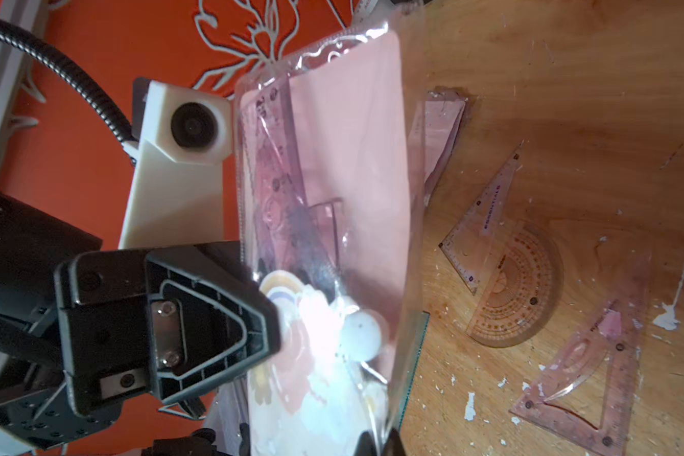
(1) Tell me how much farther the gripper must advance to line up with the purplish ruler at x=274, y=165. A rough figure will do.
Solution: For the fingertips to be even with the purplish ruler at x=274, y=165, the arm must advance 6 centimetres.
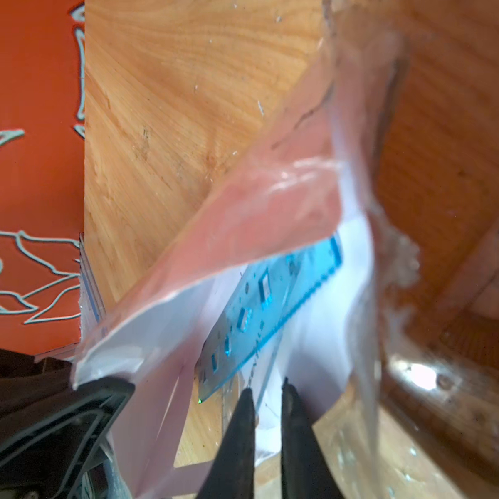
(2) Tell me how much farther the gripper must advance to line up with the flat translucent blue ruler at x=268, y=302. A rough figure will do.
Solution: For the fingertips to be even with the flat translucent blue ruler at x=268, y=302, the arm must advance 2 centimetres.
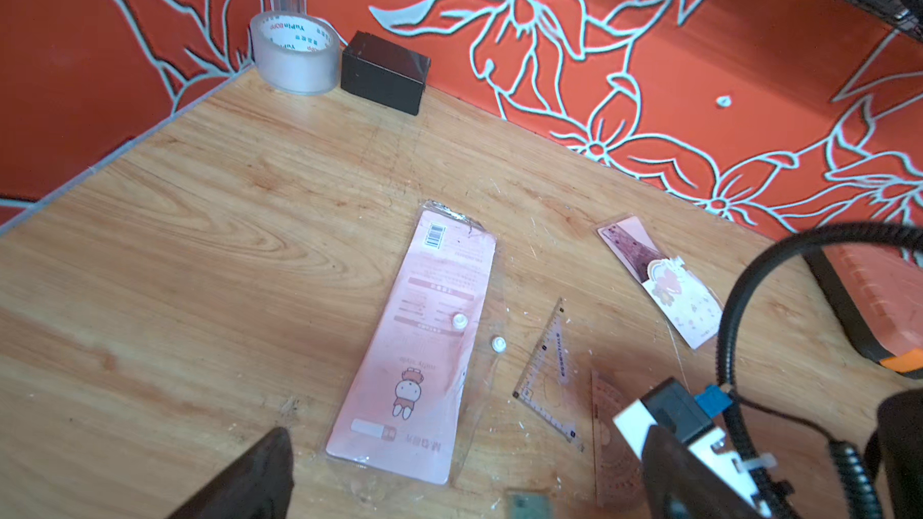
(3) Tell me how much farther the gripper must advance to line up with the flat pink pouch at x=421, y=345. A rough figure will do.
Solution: For the fingertips to be even with the flat pink pouch at x=421, y=345, the arm must advance 15 centimetres.
